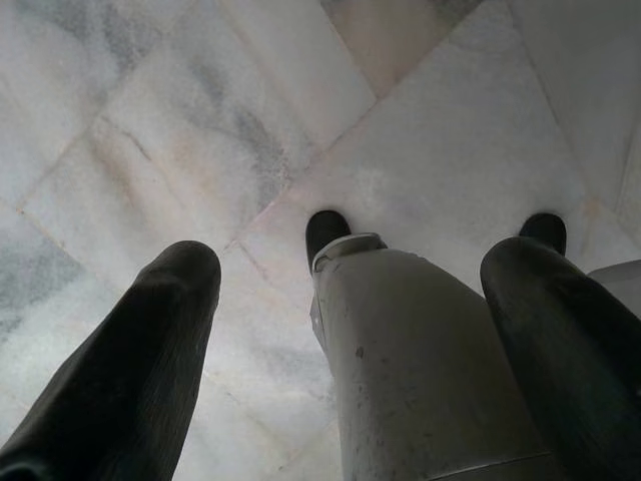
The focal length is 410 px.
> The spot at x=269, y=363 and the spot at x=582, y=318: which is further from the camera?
the spot at x=269, y=363
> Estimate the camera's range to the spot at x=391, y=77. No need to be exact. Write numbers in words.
twenty-two inches
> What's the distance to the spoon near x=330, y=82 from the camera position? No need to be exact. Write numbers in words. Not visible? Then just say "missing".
missing
